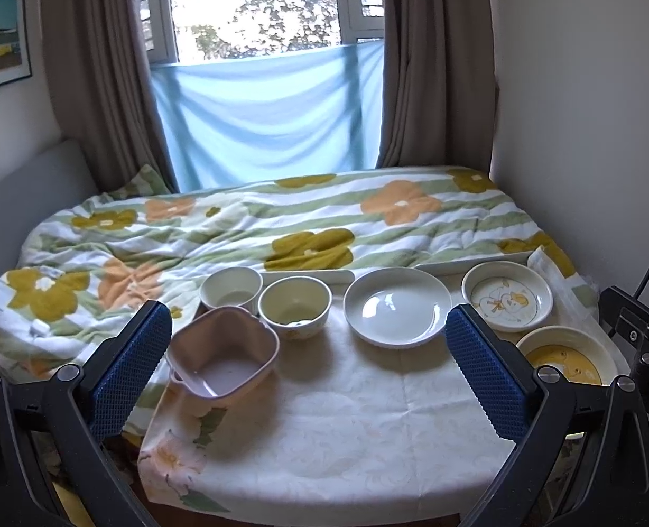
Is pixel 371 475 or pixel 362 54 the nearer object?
pixel 371 475

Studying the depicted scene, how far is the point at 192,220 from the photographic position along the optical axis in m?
1.157

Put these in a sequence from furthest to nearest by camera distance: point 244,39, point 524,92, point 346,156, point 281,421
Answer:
point 346,156 > point 244,39 > point 524,92 > point 281,421

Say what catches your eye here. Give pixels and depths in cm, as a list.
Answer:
- flowered green-striped quilt [289,227]: 110.9 cm
- pink square bowl [225,359]: 47.4 cm
- cream bowl [294,307]: 53.0 cm
- yellow duck plate [566,359]: 36.9 cm
- white duck plate [506,296]: 52.0 cm
- white bowl [231,290]: 57.0 cm

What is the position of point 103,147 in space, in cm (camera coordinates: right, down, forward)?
(-115.8, -56.6, 133.6)

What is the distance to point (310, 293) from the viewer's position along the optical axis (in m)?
0.526

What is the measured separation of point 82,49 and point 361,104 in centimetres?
146.6

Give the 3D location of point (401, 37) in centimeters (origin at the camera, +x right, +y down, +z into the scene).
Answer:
(35.4, -97.0, 114.7)

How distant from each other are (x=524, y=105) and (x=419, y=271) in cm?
105.3

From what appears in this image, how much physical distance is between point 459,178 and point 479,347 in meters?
1.332

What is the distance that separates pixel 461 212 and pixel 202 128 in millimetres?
1291

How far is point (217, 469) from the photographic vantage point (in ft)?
1.081

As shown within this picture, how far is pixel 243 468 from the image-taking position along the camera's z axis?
333 mm

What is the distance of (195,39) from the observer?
123.3 cm

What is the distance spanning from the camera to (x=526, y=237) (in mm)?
932

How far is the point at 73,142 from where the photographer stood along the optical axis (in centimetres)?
120.5

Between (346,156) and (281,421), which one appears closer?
(281,421)

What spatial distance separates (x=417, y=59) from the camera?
1172 millimetres
